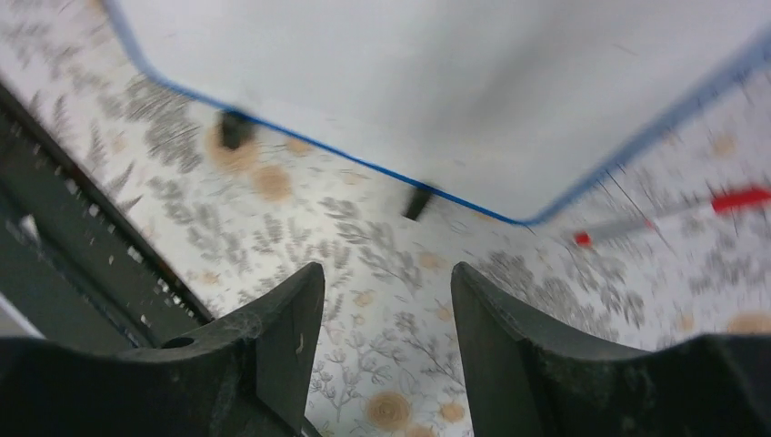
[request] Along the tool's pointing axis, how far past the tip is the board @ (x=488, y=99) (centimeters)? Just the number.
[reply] 9.4
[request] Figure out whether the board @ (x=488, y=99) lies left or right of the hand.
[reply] right
